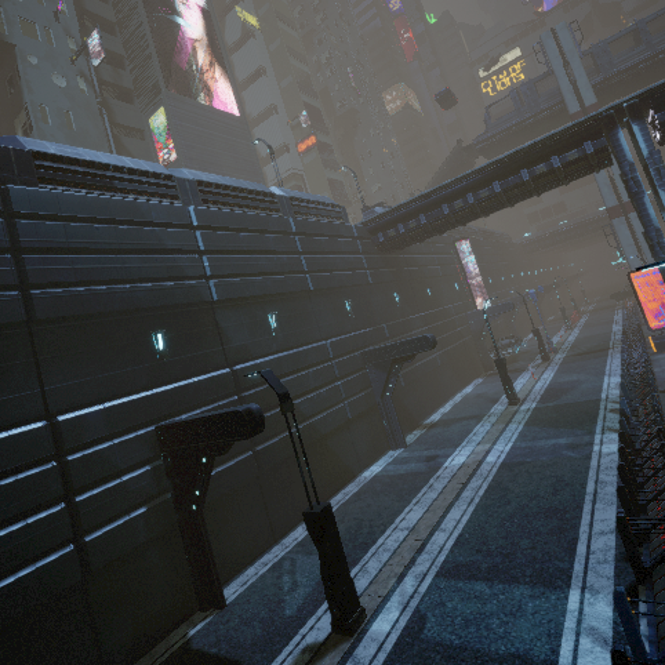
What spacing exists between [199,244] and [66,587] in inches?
408

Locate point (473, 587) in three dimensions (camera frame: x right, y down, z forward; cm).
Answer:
(294, 537, 1026)

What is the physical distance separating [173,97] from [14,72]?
34.4ft

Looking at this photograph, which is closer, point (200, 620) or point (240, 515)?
point (200, 620)

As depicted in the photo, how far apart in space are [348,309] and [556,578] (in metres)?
14.7

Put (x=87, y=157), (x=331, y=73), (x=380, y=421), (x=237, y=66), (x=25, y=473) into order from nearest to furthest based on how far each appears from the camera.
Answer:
(x=25, y=473) < (x=87, y=157) < (x=380, y=421) < (x=237, y=66) < (x=331, y=73)

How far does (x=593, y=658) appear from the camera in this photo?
25.5ft

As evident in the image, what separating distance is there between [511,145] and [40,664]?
5249 cm

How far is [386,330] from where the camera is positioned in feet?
82.7

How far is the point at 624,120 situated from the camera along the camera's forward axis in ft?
71.3

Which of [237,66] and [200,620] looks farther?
[237,66]

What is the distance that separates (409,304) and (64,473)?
74.7 feet

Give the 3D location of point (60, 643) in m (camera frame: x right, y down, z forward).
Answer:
(-5.83, 6.58, 9.41)

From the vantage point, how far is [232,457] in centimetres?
1421

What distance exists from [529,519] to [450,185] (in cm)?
1744

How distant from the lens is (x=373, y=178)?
74761 millimetres

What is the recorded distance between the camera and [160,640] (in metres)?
11.1

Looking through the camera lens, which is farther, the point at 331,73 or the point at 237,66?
the point at 331,73

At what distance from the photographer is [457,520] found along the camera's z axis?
13.4m

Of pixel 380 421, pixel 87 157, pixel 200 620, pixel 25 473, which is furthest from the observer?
pixel 380 421

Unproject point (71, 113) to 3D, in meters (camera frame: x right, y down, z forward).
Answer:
(-16.73, -14.00, 25.68)

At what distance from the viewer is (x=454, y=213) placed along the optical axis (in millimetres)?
24117

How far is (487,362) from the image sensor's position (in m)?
37.3
